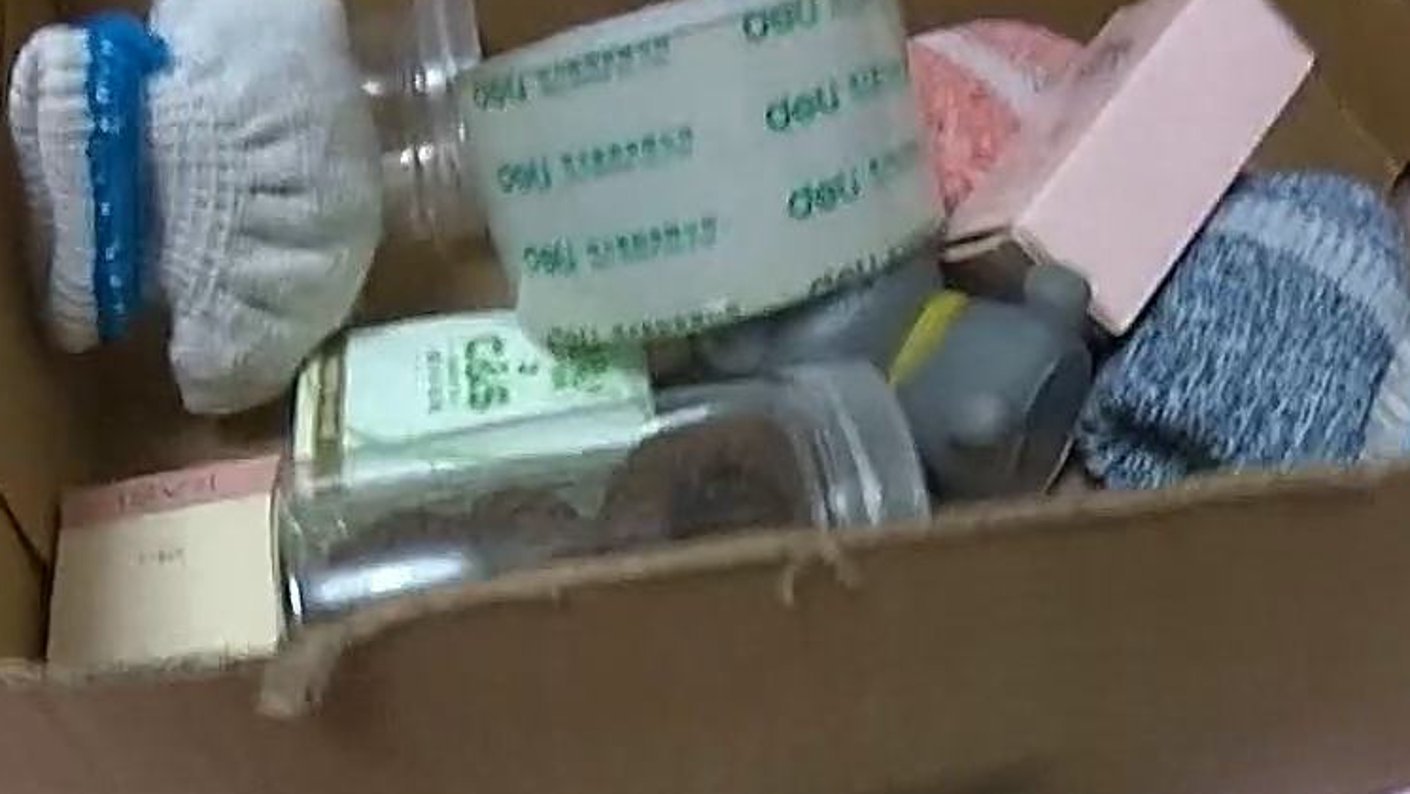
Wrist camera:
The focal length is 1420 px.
> For someone standing opposite the camera and facing it, is the tape roll to their left or right of the blue knit sock at (x=1257, y=360)?
Right.
> After turning the image a quarter turn clockwise, would the tape roll sit below or above the blue knit sock at (x=1257, y=360)?
Above.
> If pixels are streamed from the bottom row upward, does the blue knit sock at (x=1257, y=360) arrive after the tape roll?
No.
